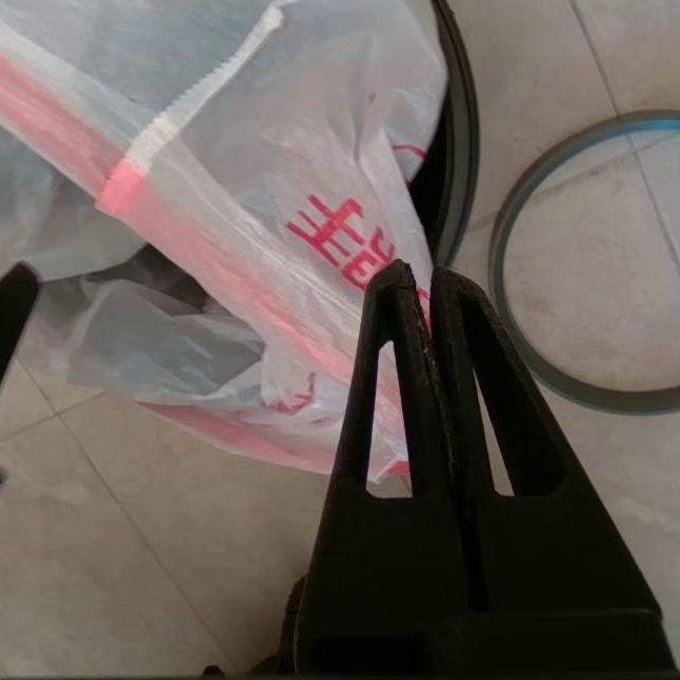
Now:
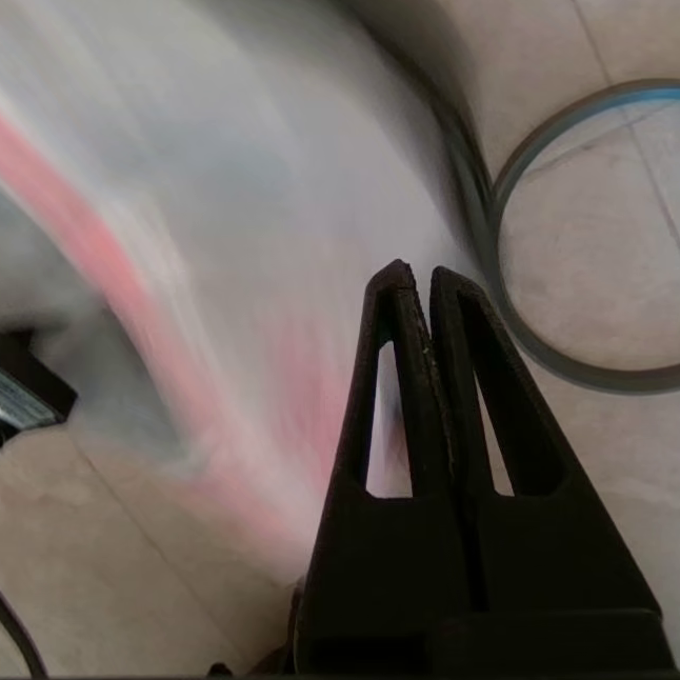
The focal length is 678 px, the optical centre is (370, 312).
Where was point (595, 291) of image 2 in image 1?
[596, 312]
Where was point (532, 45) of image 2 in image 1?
[544, 73]
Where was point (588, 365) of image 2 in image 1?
[588, 384]
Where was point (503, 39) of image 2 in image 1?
[517, 66]
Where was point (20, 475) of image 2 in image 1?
[21, 473]
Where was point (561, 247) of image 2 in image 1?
[565, 268]
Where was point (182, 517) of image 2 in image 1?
[180, 521]
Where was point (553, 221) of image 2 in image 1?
[558, 242]
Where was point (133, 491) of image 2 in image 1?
[132, 493]
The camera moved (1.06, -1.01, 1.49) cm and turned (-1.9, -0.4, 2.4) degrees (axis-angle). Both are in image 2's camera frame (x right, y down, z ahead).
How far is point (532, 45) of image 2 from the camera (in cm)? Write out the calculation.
Match in image 1: (544, 73)
Lens distortion: small
Without the rotation = (544, 73) rotated by (1.9, 0.4, -2.4) degrees = (540, 40)
Parallax in x = 540 - 532 = 8 px, too small to triangulate
Depth: about 49.2 cm
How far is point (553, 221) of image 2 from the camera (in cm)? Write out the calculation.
Match in image 1: (558, 242)
Lens distortion: small
Without the rotation = (558, 242) rotated by (1.9, 0.4, -2.4) degrees = (560, 211)
Parallax in y = 211 - 221 = -10 px
Pixels from centre = 211 - 312 = -101 px
Depth = (focal length * move down - pixels from centre * move ahead) / parallax = (678 * (-1.01) - (-101) * 1.49) / (-10) = (-684.78 - (-150.49)) / (-10) = -534.29 / (-10) = 53.4 cm
